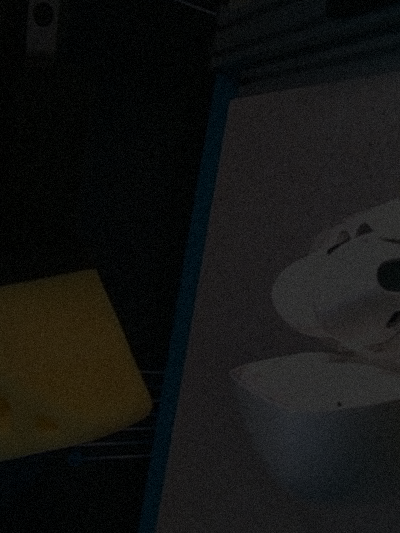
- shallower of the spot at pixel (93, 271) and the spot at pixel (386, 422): The spot at pixel (386, 422).
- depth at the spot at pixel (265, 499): 0.476m.
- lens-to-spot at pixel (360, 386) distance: 0.063m.
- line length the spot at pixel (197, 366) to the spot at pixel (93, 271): 0.460m.
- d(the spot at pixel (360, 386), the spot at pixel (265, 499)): 0.455m.
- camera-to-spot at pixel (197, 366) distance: 0.608m.
